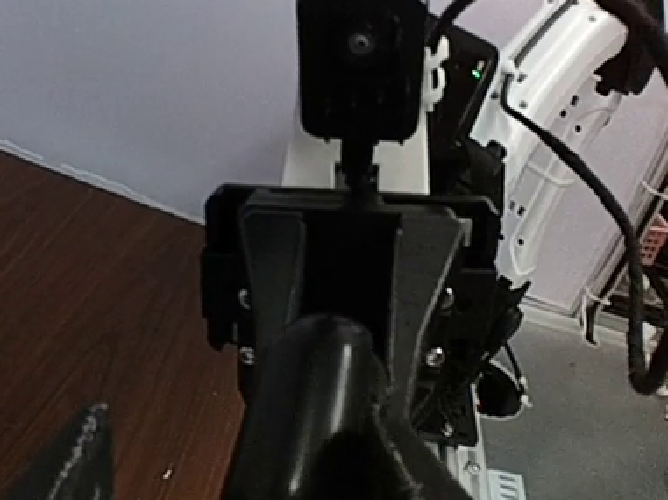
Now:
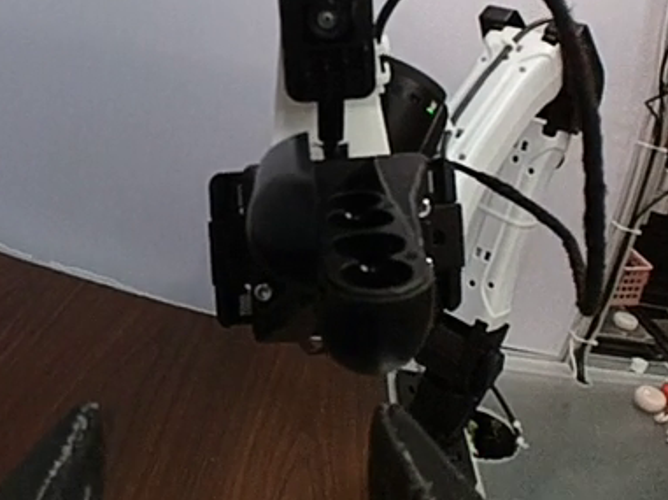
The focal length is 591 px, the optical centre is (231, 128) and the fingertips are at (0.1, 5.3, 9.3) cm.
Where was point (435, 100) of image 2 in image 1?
[483, 60]
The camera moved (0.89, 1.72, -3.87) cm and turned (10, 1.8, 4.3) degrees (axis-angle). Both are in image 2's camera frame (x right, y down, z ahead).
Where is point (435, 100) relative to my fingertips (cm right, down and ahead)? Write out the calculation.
Same point in image 1: (483, 60)
Lens distortion: too large to triangulate
Depth by eye: about 30.6 cm
Right of the camera: about 11.0 cm
Down from the camera: about -1.5 cm
Offset = (right, down, depth) - fingertips = (11.0, -1.5, 30.6) - (0.1, 5.3, 9.3) = (10.9, -6.8, 21.3) cm
Between the fingers? no
